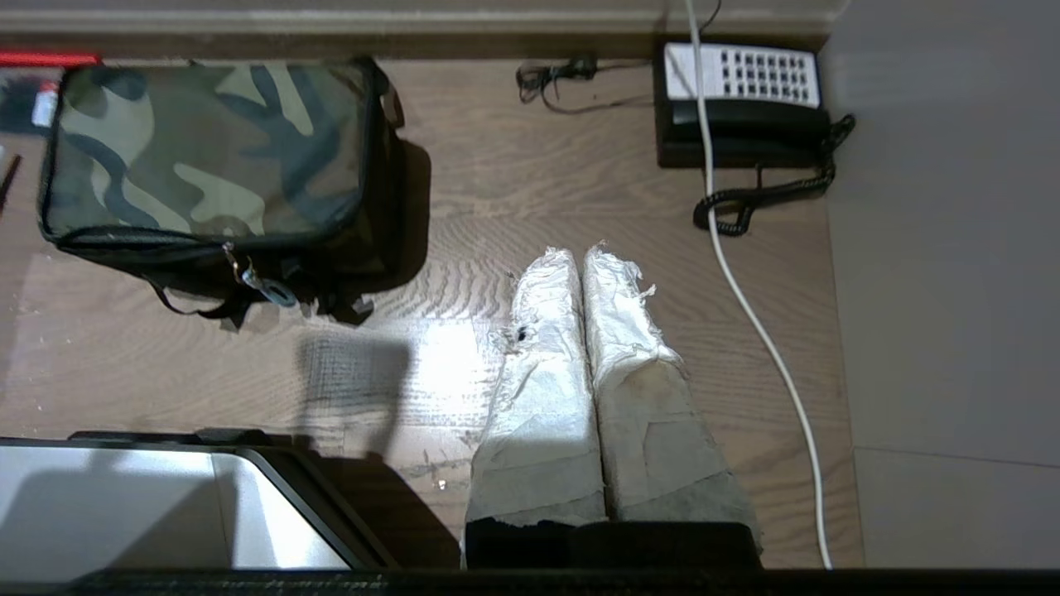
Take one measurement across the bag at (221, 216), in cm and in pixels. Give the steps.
Physical span ≈ 29.4 cm
Opposite edges: (218, 65), (224, 317)
Span in pixels = √((224 - 218)² + (317 - 65)²) = 252 px
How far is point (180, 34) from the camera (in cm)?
70.2
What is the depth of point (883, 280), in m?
0.569
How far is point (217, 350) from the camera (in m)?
0.662
